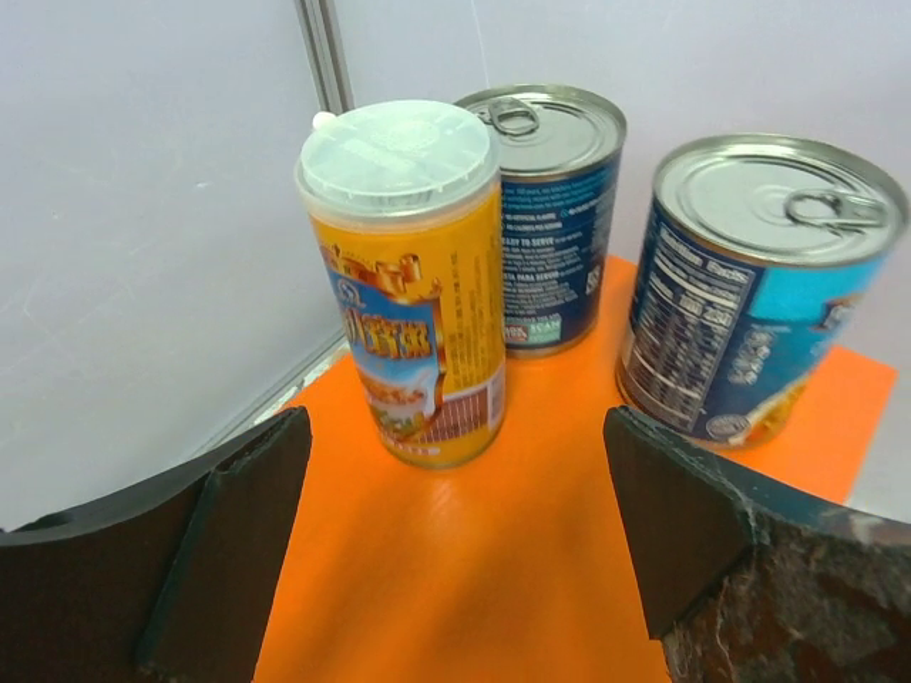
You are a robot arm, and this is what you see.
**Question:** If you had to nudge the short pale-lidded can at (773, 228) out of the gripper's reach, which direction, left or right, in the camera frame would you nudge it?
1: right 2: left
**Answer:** 1

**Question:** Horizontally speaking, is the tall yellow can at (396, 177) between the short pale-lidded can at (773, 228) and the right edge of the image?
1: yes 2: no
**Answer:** 2

